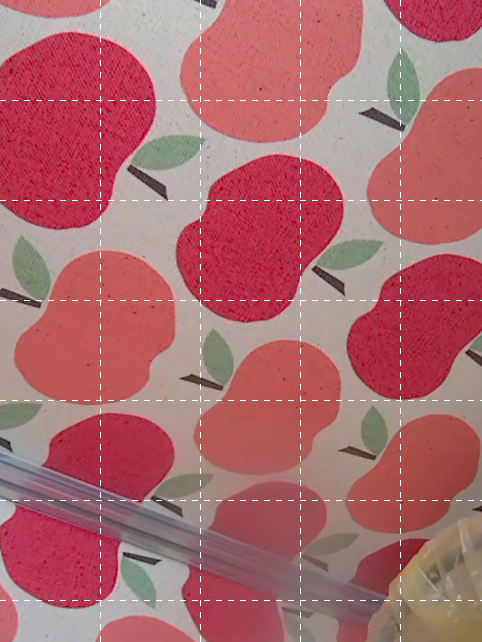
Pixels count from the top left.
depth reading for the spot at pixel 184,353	72.1 cm
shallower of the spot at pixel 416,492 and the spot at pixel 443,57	the spot at pixel 443,57
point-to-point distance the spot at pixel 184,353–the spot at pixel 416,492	33.8 cm
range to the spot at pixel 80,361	72.3 cm
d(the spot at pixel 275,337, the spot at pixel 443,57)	33.3 cm
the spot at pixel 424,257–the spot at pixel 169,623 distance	47.8 cm
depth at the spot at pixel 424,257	67.7 cm
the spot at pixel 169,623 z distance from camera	71.5 cm
